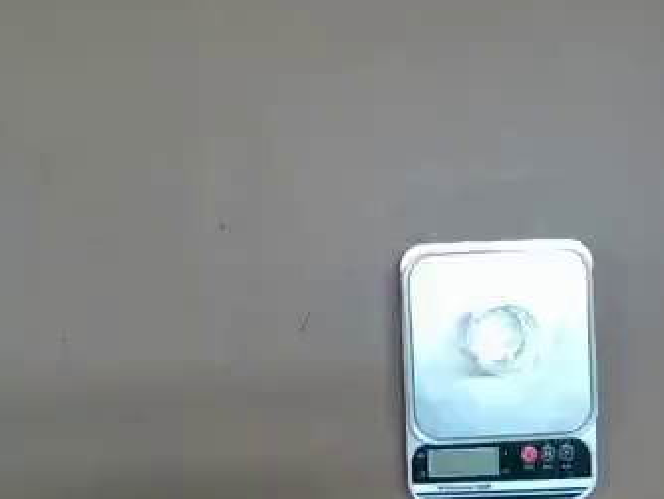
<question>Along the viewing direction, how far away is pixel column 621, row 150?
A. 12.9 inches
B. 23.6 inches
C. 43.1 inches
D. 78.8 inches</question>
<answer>B.</answer>
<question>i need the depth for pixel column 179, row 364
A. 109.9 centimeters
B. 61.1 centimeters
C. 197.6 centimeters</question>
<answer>B.</answer>
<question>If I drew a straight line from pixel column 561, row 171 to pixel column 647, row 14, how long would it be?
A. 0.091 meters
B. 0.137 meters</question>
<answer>B.</answer>
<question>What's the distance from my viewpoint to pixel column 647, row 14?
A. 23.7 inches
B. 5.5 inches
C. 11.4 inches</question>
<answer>A.</answer>
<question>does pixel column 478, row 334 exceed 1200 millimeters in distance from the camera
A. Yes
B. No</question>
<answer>B.</answer>
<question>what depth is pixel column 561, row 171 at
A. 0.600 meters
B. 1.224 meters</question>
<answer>A.</answer>
